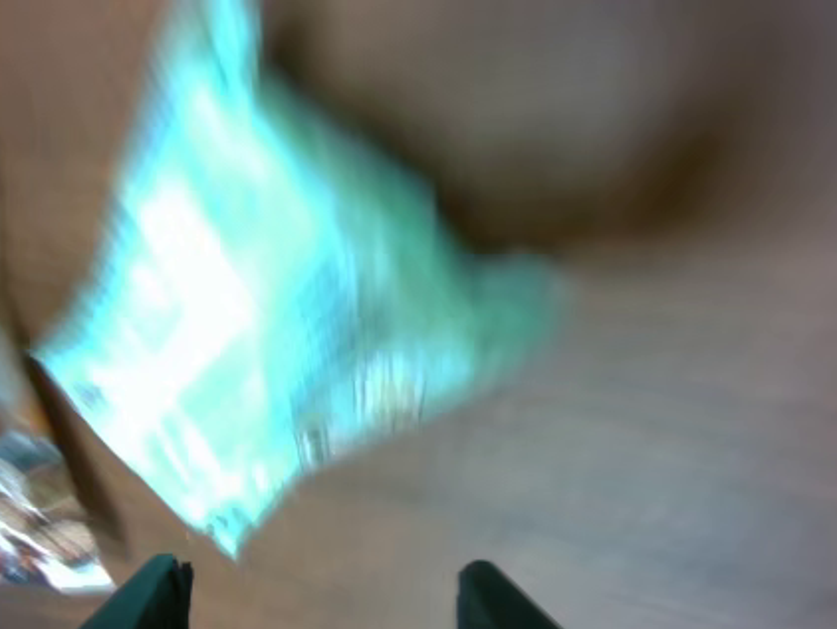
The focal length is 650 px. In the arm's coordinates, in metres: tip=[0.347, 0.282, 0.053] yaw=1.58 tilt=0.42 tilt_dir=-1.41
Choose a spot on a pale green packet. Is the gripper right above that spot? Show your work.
Pale green packet: at (288, 320)
Where the gripper would land: (451, 395)
Gap right in the image: about -0.025 m
Gap up in the image: about 0.025 m
Image right, in the arm's axes = (cos(yaw), sin(yaw)) = (cos(1.58), sin(1.58)) = (-0.009, 1.000)
Image up, in the arm's axes = (-sin(yaw), cos(yaw)) = (-1.000, -0.009)
Move = gap right * image right + gap up * image up = -0.025 * (-0.009, 1.000) + 0.025 * (-1.000, -0.009) = (-0.025, -0.025) m
New position = tip + move = (0.347, 0.282) + (-0.025, -0.025) = (0.322, 0.257) m
Length of the move = sqrt((-0.025)^2 + (-0.025)^2) = 0.035 m
Lined up (within 0.02 m)? 0.035 >= 0.02, so no
